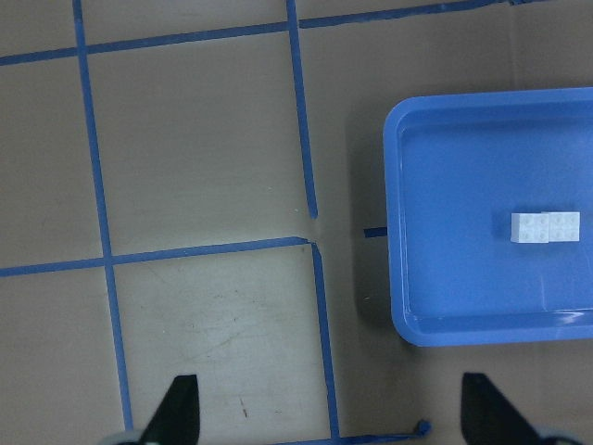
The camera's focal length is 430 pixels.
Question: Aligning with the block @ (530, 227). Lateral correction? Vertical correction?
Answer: 0.238m to the right and 0.021m up.

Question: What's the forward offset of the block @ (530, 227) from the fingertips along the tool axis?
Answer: 0.306m.

